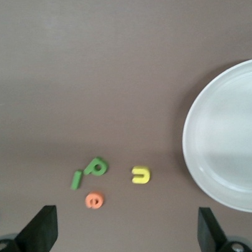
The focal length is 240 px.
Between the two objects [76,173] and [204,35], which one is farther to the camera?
[76,173]

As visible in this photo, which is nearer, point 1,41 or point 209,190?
point 209,190

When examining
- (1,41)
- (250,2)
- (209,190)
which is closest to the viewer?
(250,2)

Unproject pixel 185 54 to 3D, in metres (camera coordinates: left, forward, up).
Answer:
(-0.073, 0.291, 0.089)

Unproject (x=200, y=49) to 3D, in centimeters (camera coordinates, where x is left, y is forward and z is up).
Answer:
(-9.1, 28.6, 9.4)

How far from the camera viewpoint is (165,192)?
34.8cm

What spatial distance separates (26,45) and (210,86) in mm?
245

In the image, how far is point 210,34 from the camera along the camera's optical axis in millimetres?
279

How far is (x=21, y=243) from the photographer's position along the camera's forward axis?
0.386 feet

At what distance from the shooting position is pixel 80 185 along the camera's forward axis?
0.374 metres

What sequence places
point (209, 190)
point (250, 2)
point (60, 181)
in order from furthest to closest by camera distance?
point (60, 181) → point (209, 190) → point (250, 2)

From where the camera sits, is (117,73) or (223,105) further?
(117,73)

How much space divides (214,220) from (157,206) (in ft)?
0.787

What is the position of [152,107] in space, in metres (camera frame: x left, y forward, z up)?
(-0.035, 0.318, 0.024)

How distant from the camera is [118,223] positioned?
0.379 metres

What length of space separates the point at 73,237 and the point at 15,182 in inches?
5.07

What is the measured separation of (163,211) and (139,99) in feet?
0.564

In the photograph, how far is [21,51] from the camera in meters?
0.335

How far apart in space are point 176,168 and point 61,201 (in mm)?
188

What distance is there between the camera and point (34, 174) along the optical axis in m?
0.385

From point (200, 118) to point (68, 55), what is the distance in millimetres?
191

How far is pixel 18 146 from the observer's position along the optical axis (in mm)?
377

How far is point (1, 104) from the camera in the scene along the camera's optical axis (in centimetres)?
36.4
